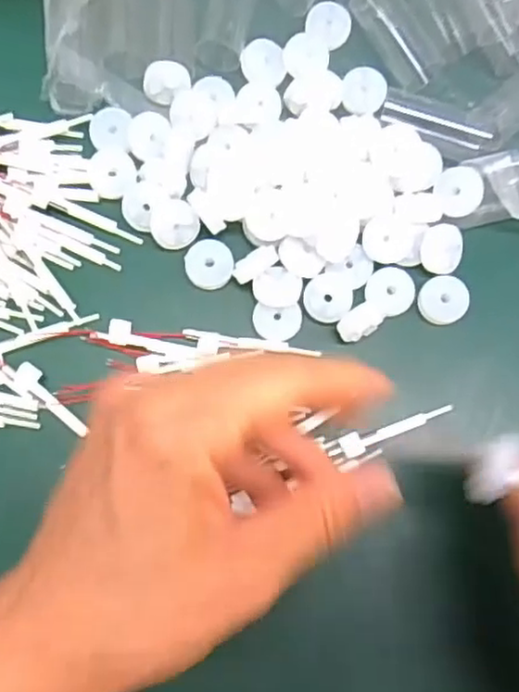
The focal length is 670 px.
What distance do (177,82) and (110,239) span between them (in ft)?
0.247

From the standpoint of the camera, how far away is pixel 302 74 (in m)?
0.309

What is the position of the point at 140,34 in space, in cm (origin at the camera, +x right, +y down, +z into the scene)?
(-5.3, -13.8, 30.2)

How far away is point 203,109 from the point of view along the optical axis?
303 millimetres

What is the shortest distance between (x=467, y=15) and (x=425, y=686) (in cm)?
30.3

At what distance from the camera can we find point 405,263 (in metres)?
0.296

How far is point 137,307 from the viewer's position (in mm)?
293

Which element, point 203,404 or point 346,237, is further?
point 346,237

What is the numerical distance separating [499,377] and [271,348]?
100mm

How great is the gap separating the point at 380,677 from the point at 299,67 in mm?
278

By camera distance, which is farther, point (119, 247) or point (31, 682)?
point (119, 247)

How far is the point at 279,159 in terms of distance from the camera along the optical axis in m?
0.296

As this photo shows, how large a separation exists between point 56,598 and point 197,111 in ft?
0.706

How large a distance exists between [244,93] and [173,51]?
0.118 feet

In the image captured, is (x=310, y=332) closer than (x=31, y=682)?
No

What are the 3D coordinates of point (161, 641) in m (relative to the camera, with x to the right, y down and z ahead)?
(-0.026, 0.077, 0.173)

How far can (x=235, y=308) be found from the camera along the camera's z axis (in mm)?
292

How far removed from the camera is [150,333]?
0.949ft

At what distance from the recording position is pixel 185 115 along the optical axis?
303 millimetres

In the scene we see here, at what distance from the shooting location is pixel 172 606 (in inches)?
6.82

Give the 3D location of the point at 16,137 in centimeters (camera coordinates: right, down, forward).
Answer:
(-10.7, -9.2, 29.7)
